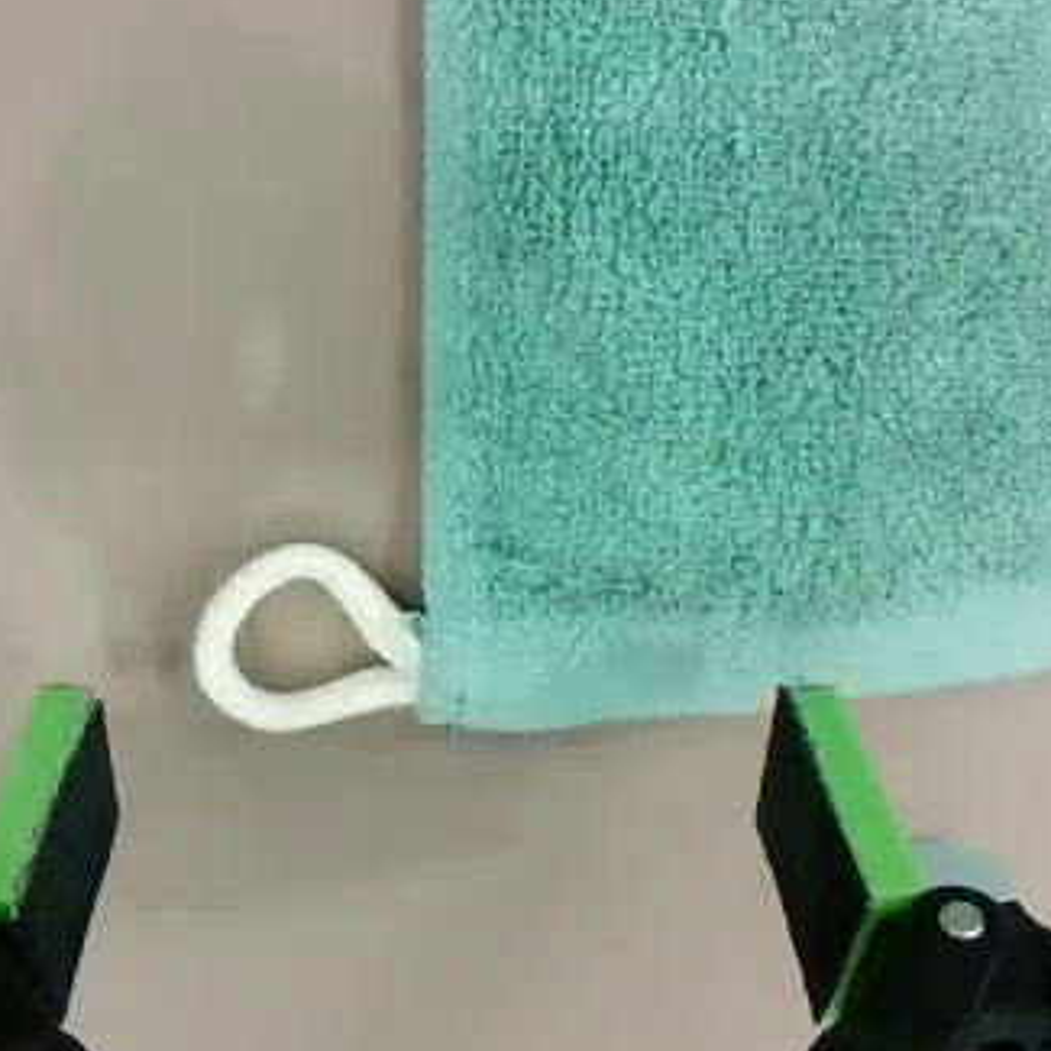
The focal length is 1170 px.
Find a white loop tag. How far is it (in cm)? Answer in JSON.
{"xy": [383, 687], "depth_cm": 15.8}
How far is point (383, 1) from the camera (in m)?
0.130
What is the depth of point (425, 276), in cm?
14.1
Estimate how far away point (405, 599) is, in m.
0.156
